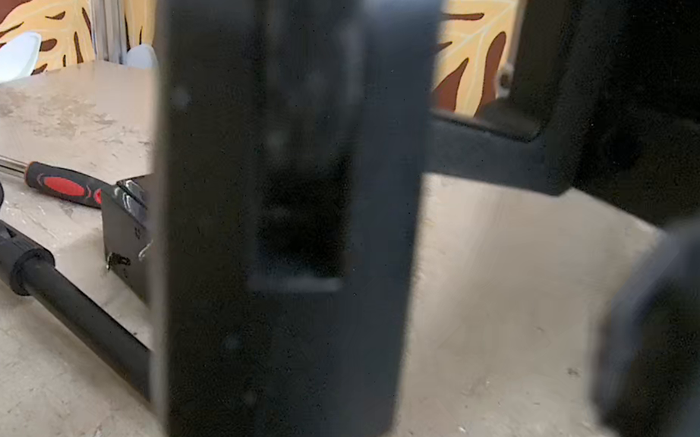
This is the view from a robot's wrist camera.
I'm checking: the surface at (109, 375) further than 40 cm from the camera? no
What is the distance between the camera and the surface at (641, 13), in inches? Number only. 4.4
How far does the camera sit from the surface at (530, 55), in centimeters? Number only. 11.2
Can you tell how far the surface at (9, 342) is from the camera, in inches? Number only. 8.3
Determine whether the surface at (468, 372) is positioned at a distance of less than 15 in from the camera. yes
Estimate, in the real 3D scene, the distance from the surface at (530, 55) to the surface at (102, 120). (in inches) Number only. 18.1
